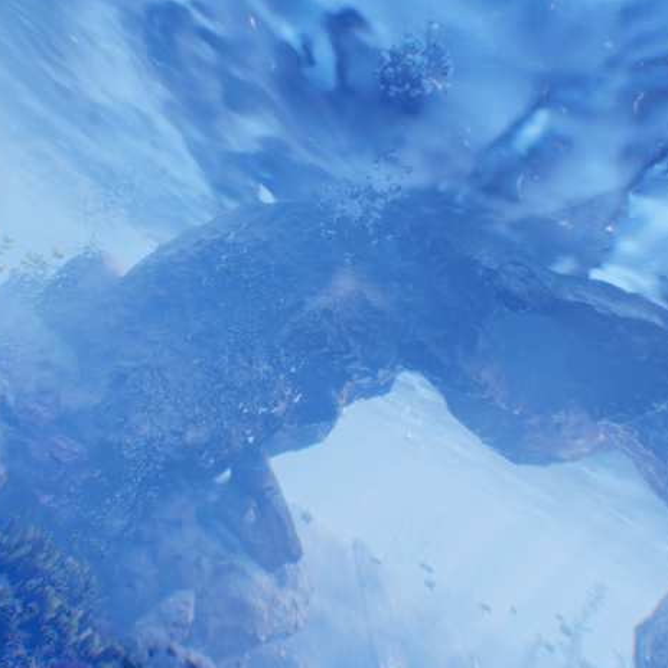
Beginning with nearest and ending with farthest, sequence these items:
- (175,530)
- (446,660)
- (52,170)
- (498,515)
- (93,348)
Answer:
(175,530), (93,348), (446,660), (52,170), (498,515)

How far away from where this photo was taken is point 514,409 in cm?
1375

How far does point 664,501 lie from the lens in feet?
45.1

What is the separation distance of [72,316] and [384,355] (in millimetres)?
11794

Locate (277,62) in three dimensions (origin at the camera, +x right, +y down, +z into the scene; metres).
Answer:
(-1.24, -5.98, 9.51)

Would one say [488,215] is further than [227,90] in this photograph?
No

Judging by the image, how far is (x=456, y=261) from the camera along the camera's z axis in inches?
450

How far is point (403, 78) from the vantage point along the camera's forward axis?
8265 mm

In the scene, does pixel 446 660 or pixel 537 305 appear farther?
pixel 446 660

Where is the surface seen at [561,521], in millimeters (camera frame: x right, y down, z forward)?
(19547, 15876, 43079)

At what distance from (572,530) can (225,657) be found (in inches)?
1612

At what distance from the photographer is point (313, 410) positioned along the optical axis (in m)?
15.0

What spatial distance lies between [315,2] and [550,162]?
5.15 m

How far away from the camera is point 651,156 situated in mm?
7322

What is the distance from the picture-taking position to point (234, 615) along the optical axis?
1195cm

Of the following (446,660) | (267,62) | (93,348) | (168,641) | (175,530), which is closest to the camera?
(267,62)

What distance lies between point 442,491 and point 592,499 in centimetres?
5604

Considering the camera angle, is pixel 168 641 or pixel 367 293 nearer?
pixel 168 641

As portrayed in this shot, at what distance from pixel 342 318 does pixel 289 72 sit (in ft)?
20.7

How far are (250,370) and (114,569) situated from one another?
5857mm

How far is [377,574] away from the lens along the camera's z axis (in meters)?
24.6

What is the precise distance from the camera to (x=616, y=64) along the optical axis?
6283 millimetres

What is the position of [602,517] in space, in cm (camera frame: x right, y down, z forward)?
(1744, 1173, 3273)
